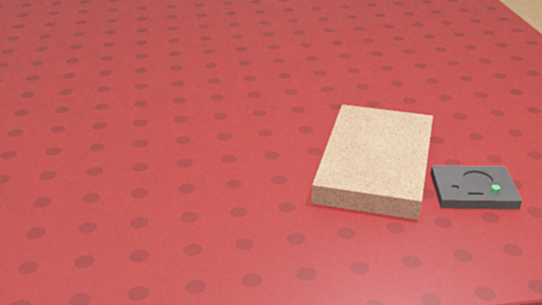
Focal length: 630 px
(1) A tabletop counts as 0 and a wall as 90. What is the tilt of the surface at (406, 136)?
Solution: 0°
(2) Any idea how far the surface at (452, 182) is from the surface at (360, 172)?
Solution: 12 cm
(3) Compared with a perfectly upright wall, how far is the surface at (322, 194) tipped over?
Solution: 0°
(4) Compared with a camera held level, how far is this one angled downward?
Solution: 33°
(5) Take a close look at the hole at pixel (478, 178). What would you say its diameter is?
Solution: 4 cm
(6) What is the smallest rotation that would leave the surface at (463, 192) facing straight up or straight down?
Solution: 0°
